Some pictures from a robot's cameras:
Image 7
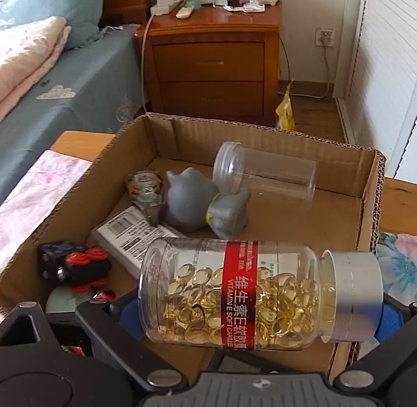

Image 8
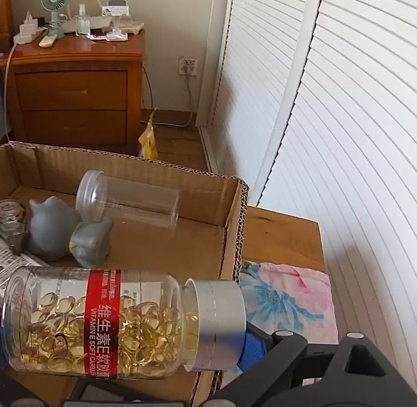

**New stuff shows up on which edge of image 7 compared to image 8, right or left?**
Left

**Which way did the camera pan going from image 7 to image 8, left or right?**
Right

